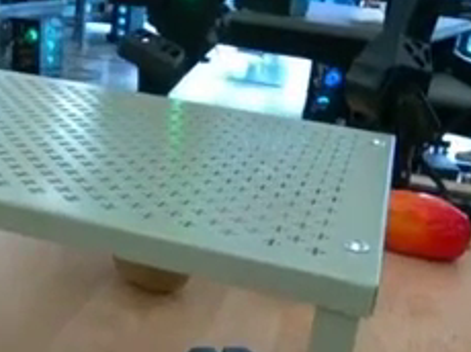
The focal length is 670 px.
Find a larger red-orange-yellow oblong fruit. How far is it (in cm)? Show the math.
Location: (429, 228)
Opposite edges: (424, 258), (434, 198)
Apparent size = sqrt((434 - 424)^2 + (258 - 198)^2) = 61 px
Real size ≈ 5.7 cm
Depth = focal length * real size / apparent size = 670 * 5.7 / 61 = 62.6 cm
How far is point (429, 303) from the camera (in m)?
0.54
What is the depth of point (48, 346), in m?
0.44
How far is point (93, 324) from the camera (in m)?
0.47
